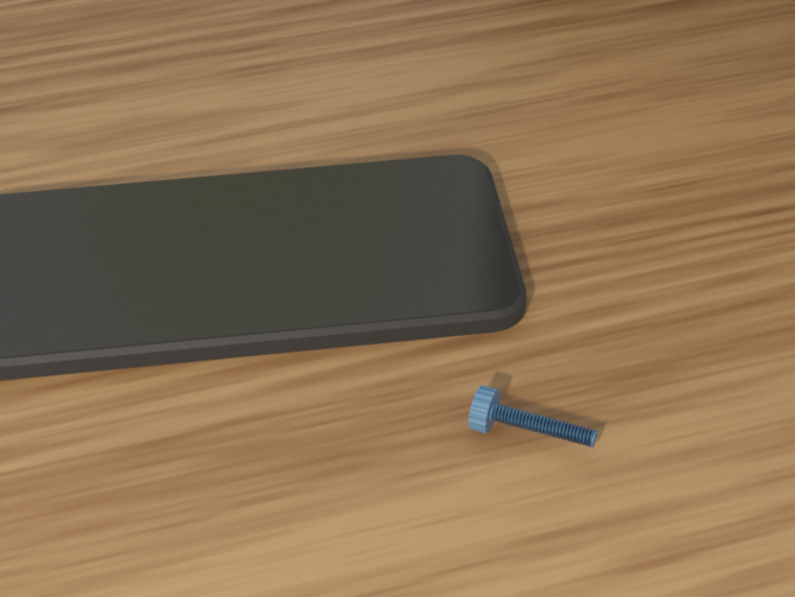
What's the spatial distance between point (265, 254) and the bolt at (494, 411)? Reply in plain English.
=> A straight line from point (265, 254) to the bolt at (494, 411) would be 9.1 centimeters long.
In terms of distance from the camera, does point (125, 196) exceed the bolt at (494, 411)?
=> yes
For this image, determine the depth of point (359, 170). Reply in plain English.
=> Looking through the camera, point (359, 170) is about 50.7 centimeters away.
